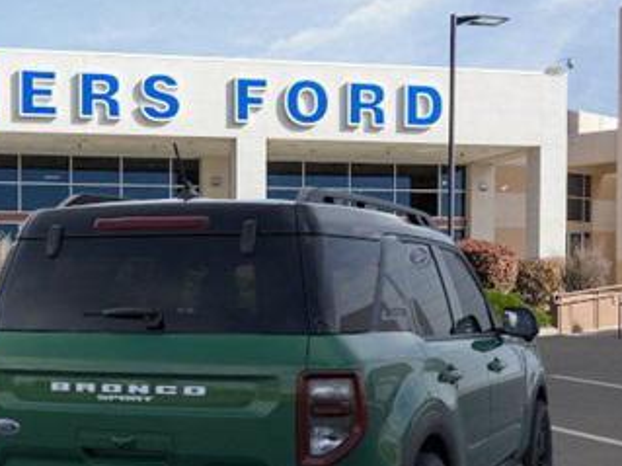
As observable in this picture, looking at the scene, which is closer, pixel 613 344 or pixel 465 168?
pixel 613 344

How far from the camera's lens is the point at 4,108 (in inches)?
1174

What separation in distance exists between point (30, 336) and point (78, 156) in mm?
31925

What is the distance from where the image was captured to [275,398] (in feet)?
13.3

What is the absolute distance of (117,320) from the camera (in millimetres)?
4346

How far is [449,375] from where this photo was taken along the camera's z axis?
498 cm

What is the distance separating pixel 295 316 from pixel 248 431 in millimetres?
488

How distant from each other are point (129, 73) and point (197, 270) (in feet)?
90.5

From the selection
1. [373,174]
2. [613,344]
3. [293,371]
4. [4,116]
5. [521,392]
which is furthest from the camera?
[373,174]

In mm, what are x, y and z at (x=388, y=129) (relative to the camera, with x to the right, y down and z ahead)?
(2369, -3158, 33281)

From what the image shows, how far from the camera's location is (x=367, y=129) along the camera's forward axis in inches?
1303

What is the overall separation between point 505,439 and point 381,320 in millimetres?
1862

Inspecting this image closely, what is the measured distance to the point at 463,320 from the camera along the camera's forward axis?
5589 mm

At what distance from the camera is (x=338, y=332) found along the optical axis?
420cm

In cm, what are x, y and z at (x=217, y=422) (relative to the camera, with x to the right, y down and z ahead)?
(-36, 73, 407)

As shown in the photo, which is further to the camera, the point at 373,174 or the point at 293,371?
the point at 373,174

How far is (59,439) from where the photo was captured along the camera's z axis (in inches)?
167

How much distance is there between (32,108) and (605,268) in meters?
16.6

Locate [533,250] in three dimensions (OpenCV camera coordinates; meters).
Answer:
(7.07, 0.58, 34.78)

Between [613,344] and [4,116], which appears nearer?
[613,344]

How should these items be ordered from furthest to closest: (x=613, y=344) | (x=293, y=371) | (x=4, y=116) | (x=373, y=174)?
(x=373, y=174) > (x=4, y=116) > (x=613, y=344) > (x=293, y=371)

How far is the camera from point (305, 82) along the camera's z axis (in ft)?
107

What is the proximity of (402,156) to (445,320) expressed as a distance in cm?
3200
